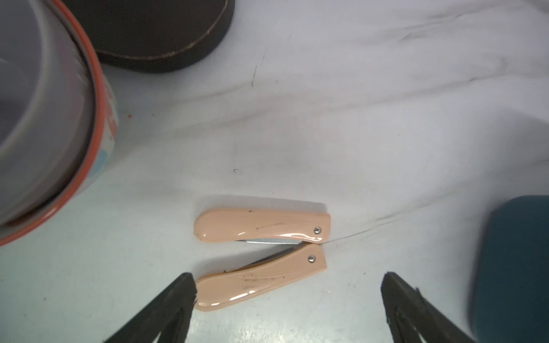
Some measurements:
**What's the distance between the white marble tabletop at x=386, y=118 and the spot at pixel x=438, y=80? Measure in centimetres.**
That's roughly 6.5 centimetres.

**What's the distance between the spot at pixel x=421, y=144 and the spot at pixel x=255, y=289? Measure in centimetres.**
That's roughly 18.1 centimetres.

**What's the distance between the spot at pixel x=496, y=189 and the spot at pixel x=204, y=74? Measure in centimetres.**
That's roughly 27.9 centimetres.

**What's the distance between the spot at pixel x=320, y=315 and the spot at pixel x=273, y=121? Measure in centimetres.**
That's roughly 15.0 centimetres.

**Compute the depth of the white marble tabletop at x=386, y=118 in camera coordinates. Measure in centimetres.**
About 17.0 centimetres.

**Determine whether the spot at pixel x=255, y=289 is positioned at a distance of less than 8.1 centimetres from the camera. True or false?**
False.

